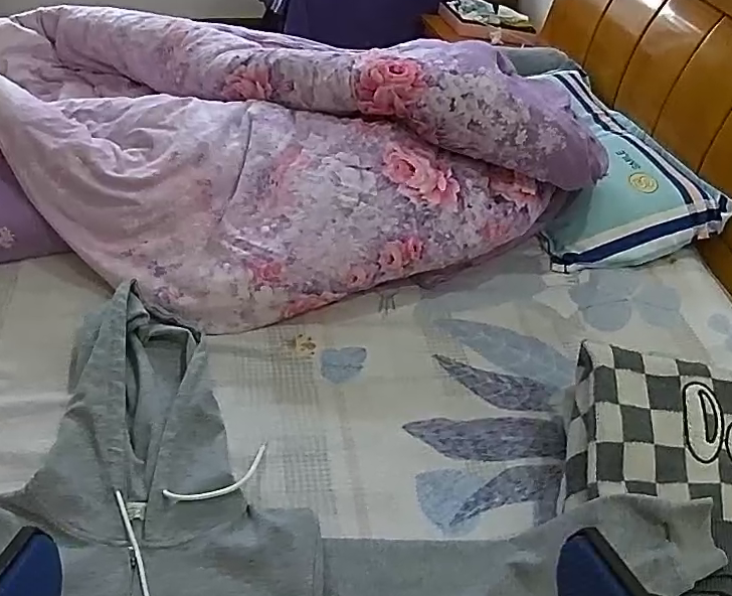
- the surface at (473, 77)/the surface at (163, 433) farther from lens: the surface at (473, 77)
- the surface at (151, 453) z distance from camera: 67.2 cm
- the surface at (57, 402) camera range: 71.3 cm
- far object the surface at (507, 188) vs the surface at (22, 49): the surface at (22, 49)
